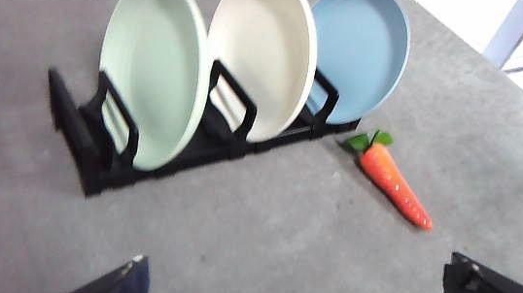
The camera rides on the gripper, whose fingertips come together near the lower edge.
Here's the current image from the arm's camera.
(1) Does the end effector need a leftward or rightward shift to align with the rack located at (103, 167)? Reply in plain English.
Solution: With respect to the fingers, the rack located at (103, 167) is located on the left.
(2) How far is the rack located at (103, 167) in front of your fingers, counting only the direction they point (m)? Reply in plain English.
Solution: Looking down the gripper's axis, the fingertips are behind the rack located at (103, 167) by 0.355 m.
